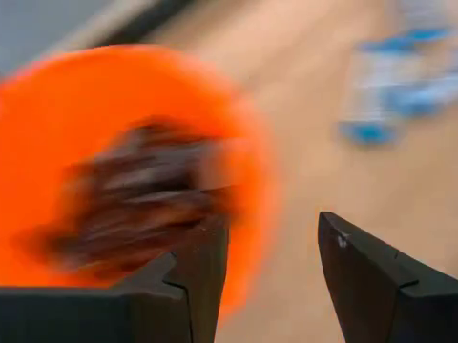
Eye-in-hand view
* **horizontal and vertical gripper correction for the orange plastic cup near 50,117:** left 12.1 cm, up 2.7 cm
